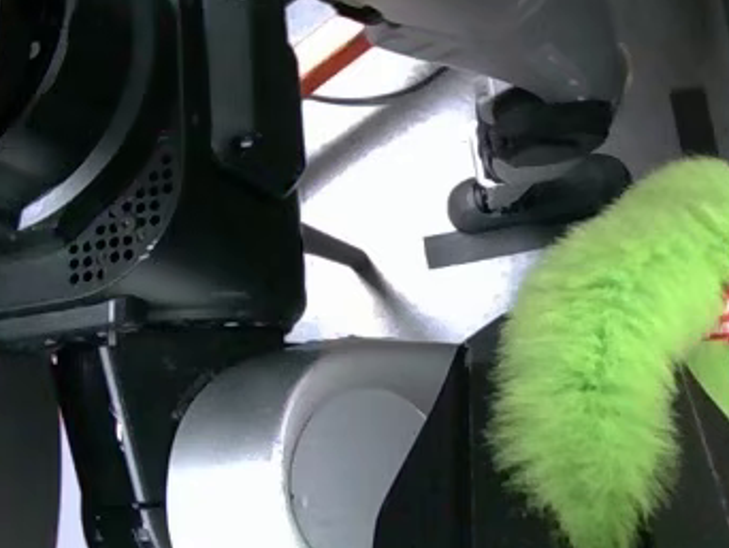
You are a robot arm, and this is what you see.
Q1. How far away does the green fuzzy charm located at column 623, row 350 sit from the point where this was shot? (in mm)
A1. 72 mm

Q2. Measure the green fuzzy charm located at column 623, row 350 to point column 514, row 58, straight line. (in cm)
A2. 38.7 cm

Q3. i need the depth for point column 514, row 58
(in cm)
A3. 43.5 cm

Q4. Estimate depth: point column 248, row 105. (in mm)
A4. 245 mm

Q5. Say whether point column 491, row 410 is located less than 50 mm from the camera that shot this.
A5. no

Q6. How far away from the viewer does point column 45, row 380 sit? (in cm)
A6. 28.5 cm

